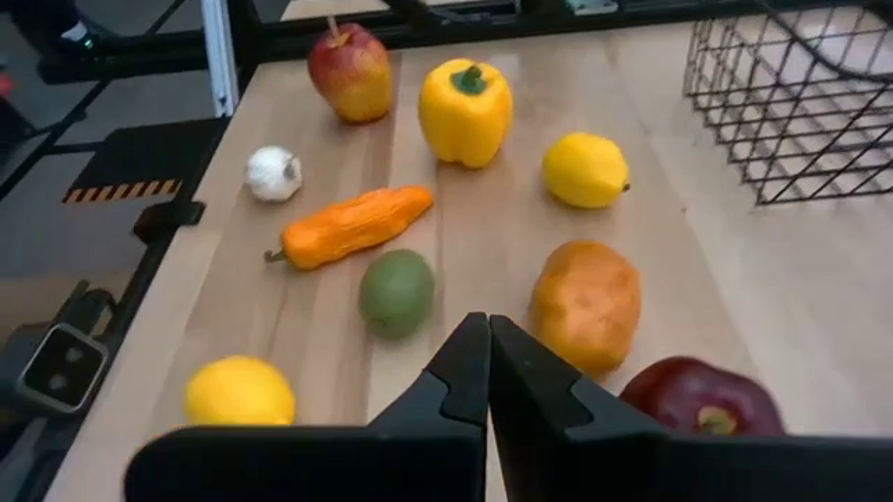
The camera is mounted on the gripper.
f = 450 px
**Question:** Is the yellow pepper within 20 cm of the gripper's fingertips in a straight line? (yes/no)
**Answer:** No.

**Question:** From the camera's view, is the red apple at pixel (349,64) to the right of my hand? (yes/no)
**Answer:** No.

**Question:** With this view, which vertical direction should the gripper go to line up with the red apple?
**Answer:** Up.

